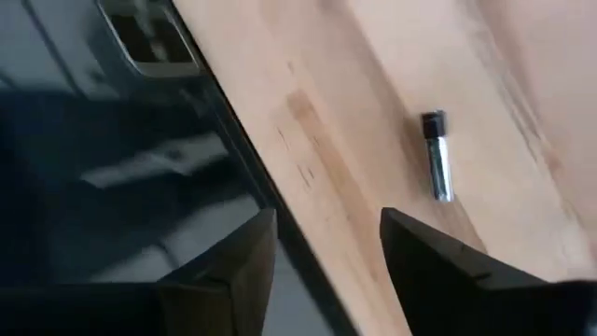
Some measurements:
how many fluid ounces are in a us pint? there are 16 fluid ounces in a us pint.
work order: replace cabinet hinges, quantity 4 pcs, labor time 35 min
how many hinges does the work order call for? 4 pcs
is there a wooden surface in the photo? yes, there's a light wooden surface in view.
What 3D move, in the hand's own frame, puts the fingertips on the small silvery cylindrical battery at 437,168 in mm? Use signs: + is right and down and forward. (56, -3, 45)
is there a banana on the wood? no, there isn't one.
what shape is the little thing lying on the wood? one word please cylindrical
